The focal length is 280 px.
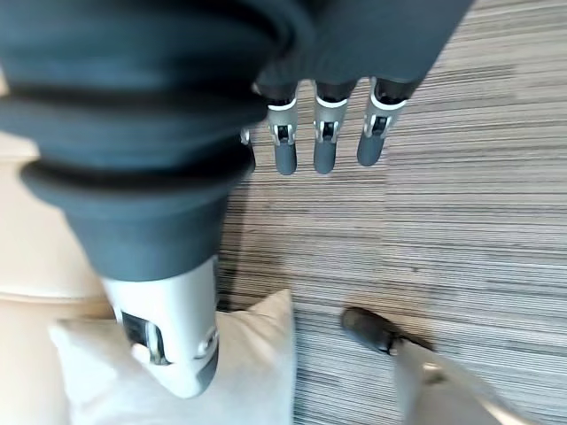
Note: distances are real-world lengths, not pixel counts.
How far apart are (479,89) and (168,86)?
74.9 centimetres

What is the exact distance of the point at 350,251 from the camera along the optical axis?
1.997ft

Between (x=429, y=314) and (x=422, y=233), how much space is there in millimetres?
159

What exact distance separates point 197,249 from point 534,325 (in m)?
0.67

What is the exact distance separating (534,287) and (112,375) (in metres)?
0.69

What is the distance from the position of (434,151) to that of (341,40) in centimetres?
62.8

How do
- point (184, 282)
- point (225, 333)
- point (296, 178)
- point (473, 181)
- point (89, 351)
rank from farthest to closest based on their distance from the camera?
point (296, 178), point (473, 181), point (225, 333), point (89, 351), point (184, 282)

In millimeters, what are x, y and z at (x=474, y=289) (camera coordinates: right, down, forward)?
(380, 116, 532)

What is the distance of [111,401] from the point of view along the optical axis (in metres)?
0.33

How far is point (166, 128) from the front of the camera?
44 mm

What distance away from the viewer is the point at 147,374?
13.70 inches

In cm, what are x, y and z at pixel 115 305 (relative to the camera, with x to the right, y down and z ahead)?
(-3.9, 1.9, 6.9)

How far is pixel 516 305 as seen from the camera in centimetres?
50.9

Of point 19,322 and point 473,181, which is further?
point 473,181

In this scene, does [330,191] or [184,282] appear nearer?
[184,282]

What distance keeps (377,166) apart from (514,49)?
35.8 centimetres

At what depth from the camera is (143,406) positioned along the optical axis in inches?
13.42

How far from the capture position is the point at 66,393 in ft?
1.16

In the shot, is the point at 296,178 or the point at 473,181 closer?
the point at 473,181

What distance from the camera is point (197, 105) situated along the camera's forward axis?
0.153 ft

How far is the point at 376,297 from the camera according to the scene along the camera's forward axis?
1.894 ft

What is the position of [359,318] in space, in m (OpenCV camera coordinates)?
(0.174, 0.182, 0.564)

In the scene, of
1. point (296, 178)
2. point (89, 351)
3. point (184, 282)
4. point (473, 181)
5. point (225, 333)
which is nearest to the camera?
point (184, 282)
